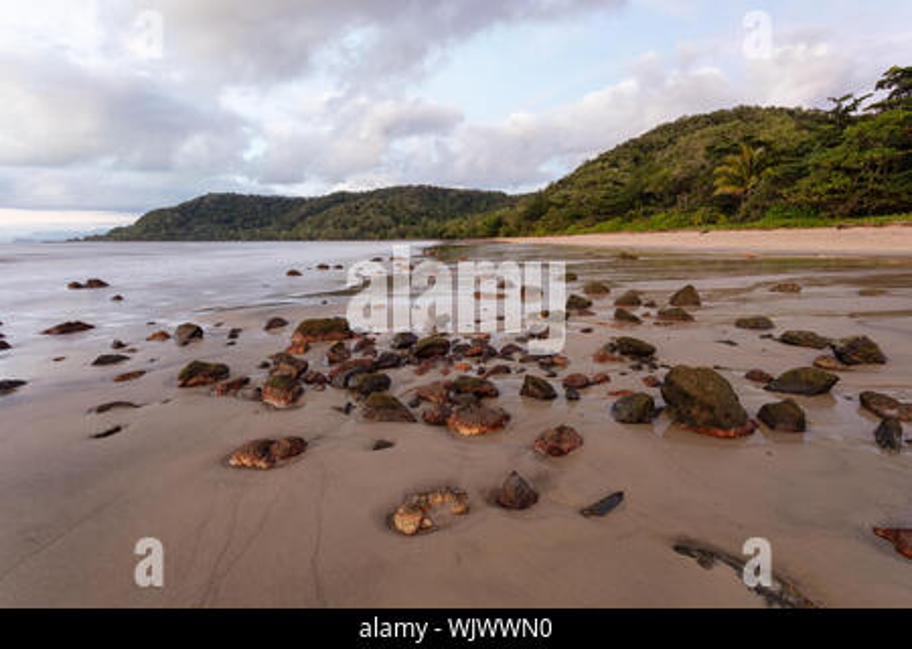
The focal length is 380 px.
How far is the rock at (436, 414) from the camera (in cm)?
347.1
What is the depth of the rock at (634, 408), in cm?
331.6
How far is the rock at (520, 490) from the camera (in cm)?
232.0
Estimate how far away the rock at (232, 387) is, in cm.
427.7
